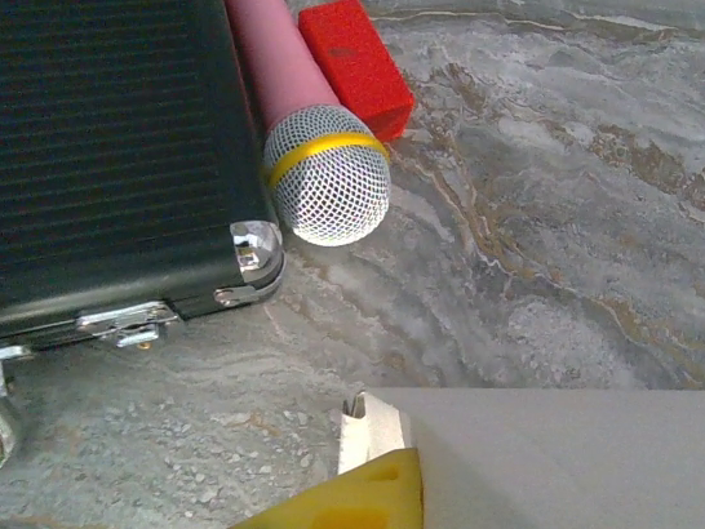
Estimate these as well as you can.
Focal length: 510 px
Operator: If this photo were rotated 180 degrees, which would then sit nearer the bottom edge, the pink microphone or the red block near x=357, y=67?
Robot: The red block.
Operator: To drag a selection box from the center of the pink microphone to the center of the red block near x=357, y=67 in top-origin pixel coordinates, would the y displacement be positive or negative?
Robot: Negative.
